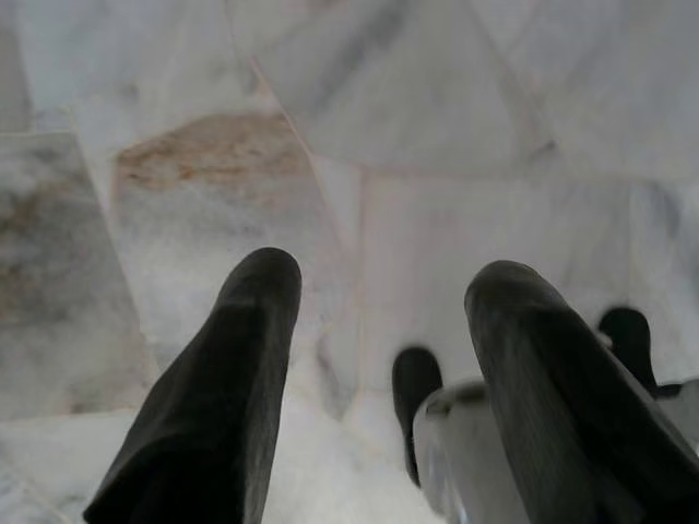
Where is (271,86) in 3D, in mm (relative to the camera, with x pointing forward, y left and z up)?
(640, 123, 260)

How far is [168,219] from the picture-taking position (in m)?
0.64

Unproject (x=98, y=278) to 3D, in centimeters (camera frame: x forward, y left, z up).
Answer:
(64.3, 37.7, -2.1)

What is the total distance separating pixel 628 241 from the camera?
625mm

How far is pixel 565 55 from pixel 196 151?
55.2 cm

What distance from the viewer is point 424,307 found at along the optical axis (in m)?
0.63

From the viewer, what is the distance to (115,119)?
64.7cm

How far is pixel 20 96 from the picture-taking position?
25.67 inches

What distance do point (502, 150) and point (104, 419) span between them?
0.70 m

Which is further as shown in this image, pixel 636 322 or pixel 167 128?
pixel 167 128

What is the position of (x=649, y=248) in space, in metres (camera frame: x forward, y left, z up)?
(0.625, -0.418, 0.024)

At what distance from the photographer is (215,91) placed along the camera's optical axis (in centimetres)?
64.3

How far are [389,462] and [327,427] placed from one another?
103 millimetres

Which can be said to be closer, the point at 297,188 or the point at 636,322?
the point at 636,322

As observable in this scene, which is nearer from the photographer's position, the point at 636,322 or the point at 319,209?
the point at 636,322

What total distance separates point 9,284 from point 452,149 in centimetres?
68.0

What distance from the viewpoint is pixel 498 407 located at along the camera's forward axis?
0.08 meters

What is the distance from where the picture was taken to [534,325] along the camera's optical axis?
0.241 feet

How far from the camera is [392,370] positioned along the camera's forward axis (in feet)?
2.07

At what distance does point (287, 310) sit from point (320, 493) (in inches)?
24.72

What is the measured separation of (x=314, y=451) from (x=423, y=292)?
27.7 cm
